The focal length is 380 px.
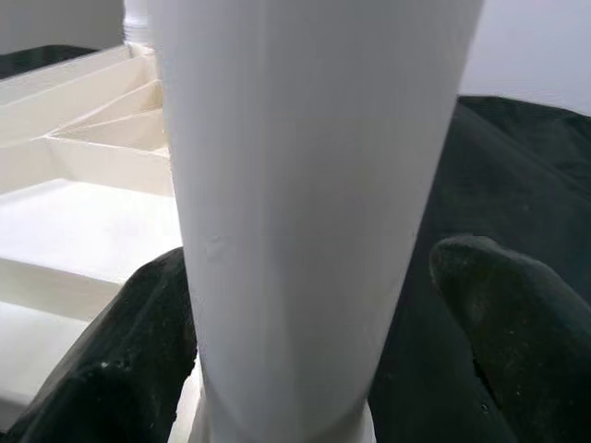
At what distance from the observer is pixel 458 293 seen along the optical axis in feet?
0.286

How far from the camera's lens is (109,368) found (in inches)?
2.22

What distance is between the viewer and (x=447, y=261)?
3.64 inches

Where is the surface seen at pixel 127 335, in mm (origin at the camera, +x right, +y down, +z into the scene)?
(-27, 19, 60)

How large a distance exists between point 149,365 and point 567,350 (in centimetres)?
6.7

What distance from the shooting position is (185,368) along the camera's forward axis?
7.0cm

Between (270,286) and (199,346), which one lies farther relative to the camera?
(199,346)

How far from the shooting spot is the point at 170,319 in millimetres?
68

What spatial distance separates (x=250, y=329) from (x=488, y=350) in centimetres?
4.9

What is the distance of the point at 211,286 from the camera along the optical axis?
0.203 feet

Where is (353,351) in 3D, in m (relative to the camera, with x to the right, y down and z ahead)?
(0.010, 0.024, 0.066)

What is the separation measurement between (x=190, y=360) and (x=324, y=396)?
0.026 m

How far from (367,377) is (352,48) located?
0.068 m

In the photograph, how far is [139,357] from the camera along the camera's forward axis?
6.0 cm

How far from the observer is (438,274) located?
0.317 ft

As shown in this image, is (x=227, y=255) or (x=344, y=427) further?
(x=344, y=427)

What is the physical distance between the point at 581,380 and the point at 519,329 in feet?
0.039

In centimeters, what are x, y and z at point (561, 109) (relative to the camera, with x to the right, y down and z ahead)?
(32.9, -13.4, 45.8)

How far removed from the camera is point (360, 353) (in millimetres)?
68
